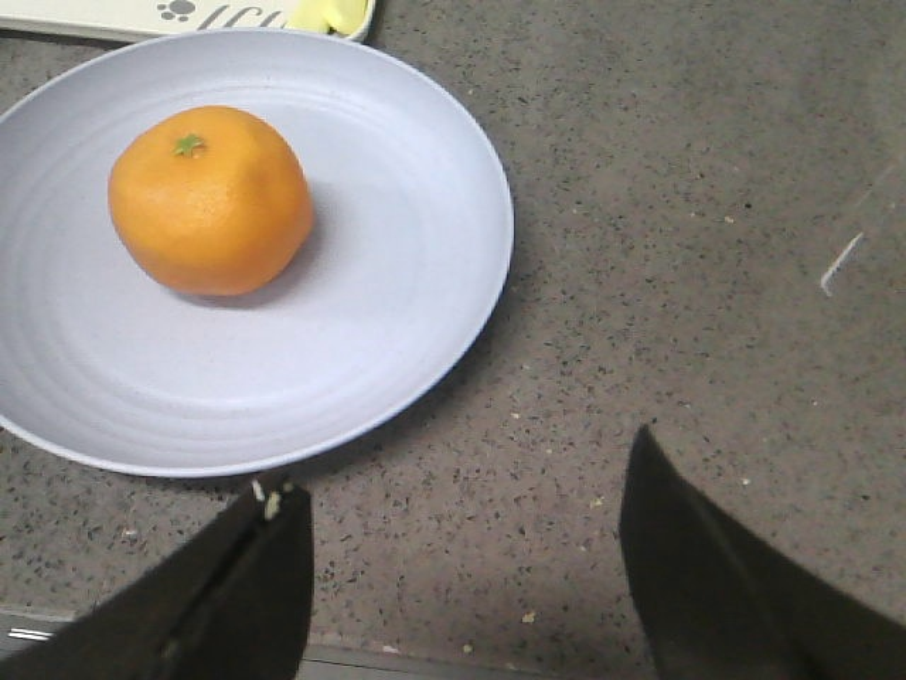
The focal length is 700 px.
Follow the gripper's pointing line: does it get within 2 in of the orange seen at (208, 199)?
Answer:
no
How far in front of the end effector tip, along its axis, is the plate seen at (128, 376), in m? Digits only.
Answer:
0.149
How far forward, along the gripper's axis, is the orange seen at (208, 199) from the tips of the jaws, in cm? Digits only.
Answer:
15.0
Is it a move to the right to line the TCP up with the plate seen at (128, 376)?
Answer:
no
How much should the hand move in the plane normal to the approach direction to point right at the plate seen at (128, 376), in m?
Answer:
left by 0.128 and down by 0.044
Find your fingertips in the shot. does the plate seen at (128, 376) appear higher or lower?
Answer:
higher
